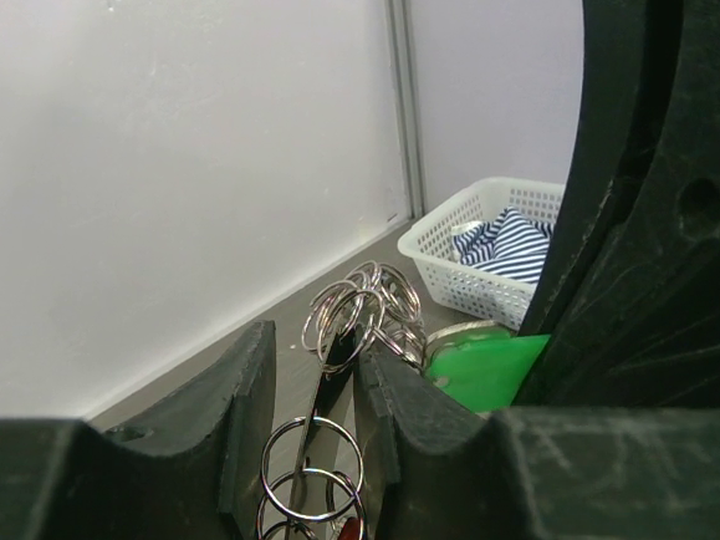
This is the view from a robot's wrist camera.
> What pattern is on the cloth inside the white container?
Dark blue and white stripes
> For this image, determine the depth of the surface at (x=546, y=127). Use cm. Roughly is fine. Answer in a sentence.
Measured from the camera, the surface at (x=546, y=127) is 81 cm away.
> How far off is the surface at (x=505, y=91) from whoever took this picture, in cm? Roughly is fine. Answer in a sentence.
From the viewpoint of this photo, the surface at (x=505, y=91) is 83 cm away.
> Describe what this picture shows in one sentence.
Dark gripper jaws are near shiny metal rings on a grey surface, with a bright green object and a white basket holding a striped cloth beside pale walls.
> The surface at (x=555, y=299) or the surface at (x=638, y=293): which one is farther away from the camera? Answer in a sentence.
Comparing the surface at (x=555, y=299) with the surface at (x=638, y=293), the object at greater depth is the surface at (x=555, y=299).
> The basket near (x=465, y=294) is how far from the camera, in cm? Roughly is fine. Answer in a sentence.
The estimated depth of the basket near (x=465, y=294) from the camera is 71 cm.
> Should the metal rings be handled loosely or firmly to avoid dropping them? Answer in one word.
Firmly
